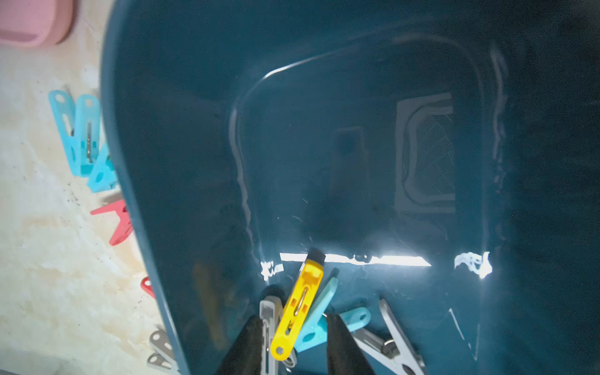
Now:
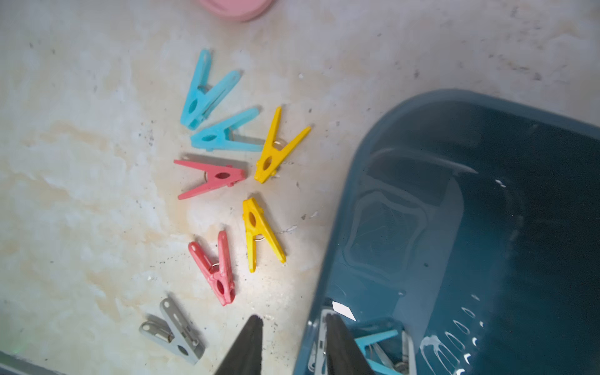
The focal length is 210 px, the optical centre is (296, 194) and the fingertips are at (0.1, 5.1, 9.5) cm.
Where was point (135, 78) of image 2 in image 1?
[38, 153]
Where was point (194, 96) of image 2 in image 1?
[68, 143]
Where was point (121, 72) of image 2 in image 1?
[29, 153]
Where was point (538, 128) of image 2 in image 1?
out of view
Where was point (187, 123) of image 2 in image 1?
[78, 172]
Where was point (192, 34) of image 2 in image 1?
[46, 81]
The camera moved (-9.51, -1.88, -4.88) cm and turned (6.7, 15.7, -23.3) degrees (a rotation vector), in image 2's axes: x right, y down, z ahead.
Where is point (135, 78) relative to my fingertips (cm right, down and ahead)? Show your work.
Same point in image 1: (38, 153)
Lens distortion: small
With the camera's turn undone = (38, 153) rotated by (-6.7, -15.7, 23.3) degrees = (-96, 7)
Disparity in x = -96 - 135 = -231 px
Pixels from centre = -96 - 296 = -392 px
Depth = (focal length · move right - pixels from centre · move ahead) / disparity = (210 · (-9.51) - (-392) · (-4.88)) / (-231) = (-1997.1 - 1912.96) / (-231) = -3910.06 / (-231) = 16.9 cm
Right of the camera ≈ -13.0 cm
Down from the camera ≈ -8.7 cm
From the fingertips = (right, down, depth) - fingertips = (-13.0, -8.7, 16.9) - (0.1, 5.1, 9.5) = (-13.1, -13.8, 7.4) cm
Is that point where the fingertips would close? no
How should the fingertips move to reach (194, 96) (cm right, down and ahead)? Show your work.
Same point in image 1: (68, 143)
Lens distortion: small
With the camera's turn undone = (68, 143) rotated by (-6.7, -15.7, 23.3) degrees = (-32, 22)
Disparity in x = -32 - 194 = -226 px
Pixels from centre = -32 - 296 = -328 px
Depth = (focal length · move right - pixels from centre · move ahead) / disparity = (210 · (-9.51) - (-328) · (-4.88)) / (-226) = (-1997.1 - 1600.64) / (-226) = -3597.74 / (-226) = 15.9 cm
Right of the camera ≈ -7.7 cm
Down from the camera ≈ -7.0 cm
From the fingertips = (right, down, depth) - fingertips = (-7.7, -7.0, 15.9) - (0.1, 5.1, 9.5) = (-7.8, -12.1, 6.4) cm
Is that point where the fingertips would close? no
